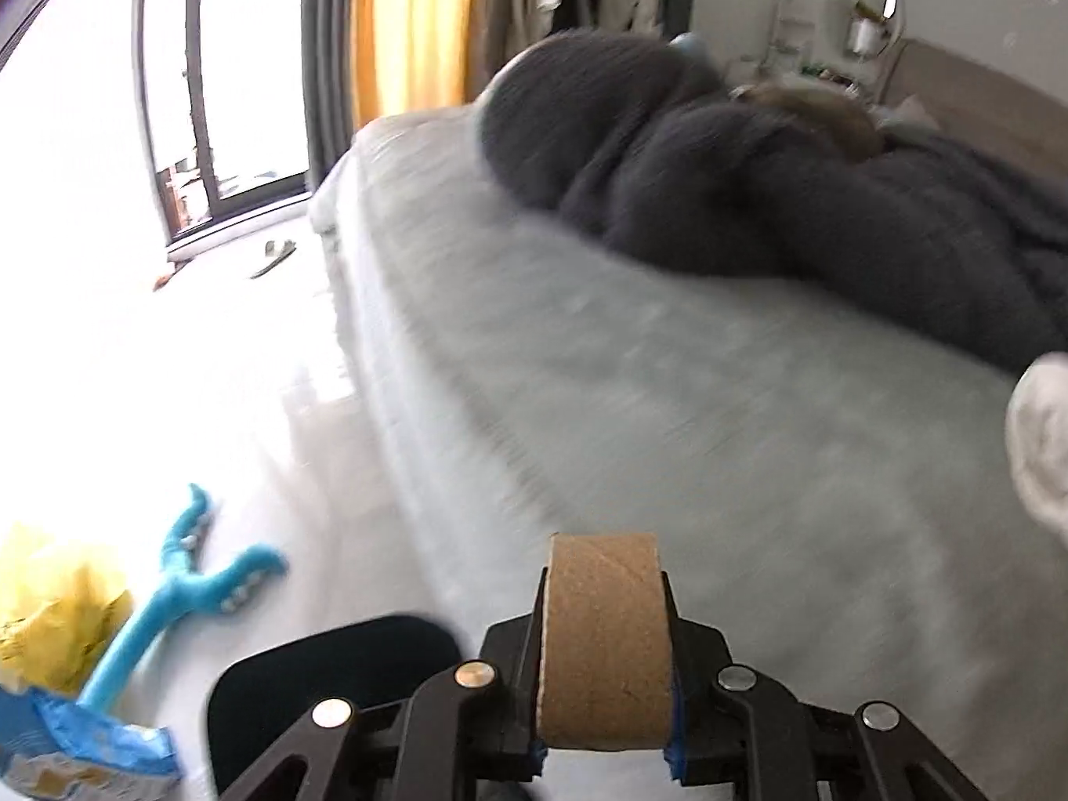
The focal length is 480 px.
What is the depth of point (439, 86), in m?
1.291
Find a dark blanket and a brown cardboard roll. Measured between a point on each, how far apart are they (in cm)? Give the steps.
Dark blanket: at (622, 136), depth ≈ 27.8 cm
Brown cardboard roll: at (605, 688), depth ≈ 7.0 cm
Gap in the image plane ≈ 26.1 cm
Depth gap = 27.8 − 7.0 = 20.8 cm
Distance = √(gap in the image plane² + depth gap²) = √(26.1² + 20.8²) = 33.4 cm
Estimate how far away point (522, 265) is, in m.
0.293
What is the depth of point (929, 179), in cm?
34.1
